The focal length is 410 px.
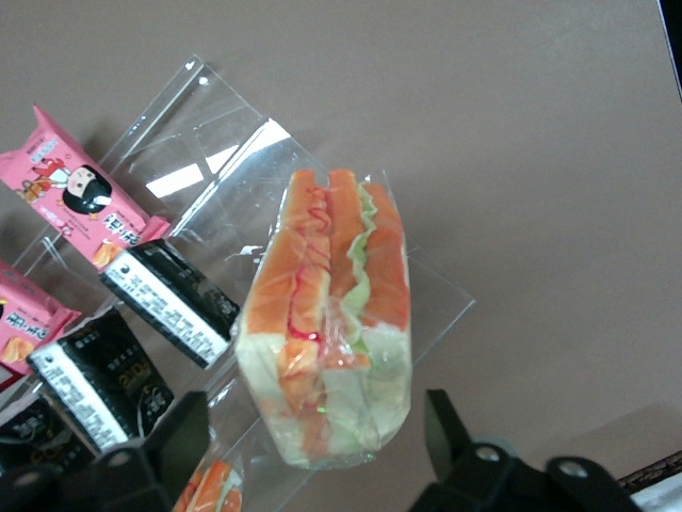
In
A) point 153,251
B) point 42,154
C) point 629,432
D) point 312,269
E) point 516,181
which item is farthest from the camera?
point 629,432

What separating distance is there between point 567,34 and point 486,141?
11.3 centimetres

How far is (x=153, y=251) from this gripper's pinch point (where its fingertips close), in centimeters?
13.5

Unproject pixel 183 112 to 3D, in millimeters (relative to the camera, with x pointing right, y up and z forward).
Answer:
(-133, 118, 336)

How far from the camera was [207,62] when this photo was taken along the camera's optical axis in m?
0.332

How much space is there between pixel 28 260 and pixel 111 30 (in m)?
0.200

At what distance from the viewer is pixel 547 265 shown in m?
0.377

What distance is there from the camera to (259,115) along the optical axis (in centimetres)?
34.1

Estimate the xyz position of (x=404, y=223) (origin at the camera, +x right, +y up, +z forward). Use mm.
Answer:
(52, 29, 363)

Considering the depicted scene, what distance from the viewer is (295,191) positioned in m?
0.183

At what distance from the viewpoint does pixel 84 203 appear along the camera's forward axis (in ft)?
0.914

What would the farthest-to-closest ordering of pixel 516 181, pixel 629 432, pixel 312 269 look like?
pixel 629 432, pixel 516 181, pixel 312 269

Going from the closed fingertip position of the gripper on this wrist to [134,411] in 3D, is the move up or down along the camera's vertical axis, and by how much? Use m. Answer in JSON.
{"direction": "down", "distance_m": 0.034}

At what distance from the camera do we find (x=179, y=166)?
1.118ft

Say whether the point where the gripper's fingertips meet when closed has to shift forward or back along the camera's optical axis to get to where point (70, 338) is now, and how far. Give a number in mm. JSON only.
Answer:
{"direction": "forward", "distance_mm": 64}

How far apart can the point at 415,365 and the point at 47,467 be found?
0.318m

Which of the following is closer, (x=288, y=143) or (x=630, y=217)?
(x=288, y=143)

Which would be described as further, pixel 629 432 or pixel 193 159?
pixel 629 432

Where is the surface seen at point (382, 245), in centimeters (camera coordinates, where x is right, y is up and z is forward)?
(1.2, 0.4, 14.1)

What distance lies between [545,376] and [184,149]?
38.7 cm

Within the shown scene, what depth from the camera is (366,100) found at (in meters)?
0.346

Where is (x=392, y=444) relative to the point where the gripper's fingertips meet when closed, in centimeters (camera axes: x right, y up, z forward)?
(5.5, -12.6, 23.6)

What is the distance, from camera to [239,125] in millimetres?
341

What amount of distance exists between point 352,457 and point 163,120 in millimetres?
304

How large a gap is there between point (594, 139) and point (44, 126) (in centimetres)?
43.5

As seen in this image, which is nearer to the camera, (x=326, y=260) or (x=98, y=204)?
(x=326, y=260)

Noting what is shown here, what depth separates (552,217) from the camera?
371 mm
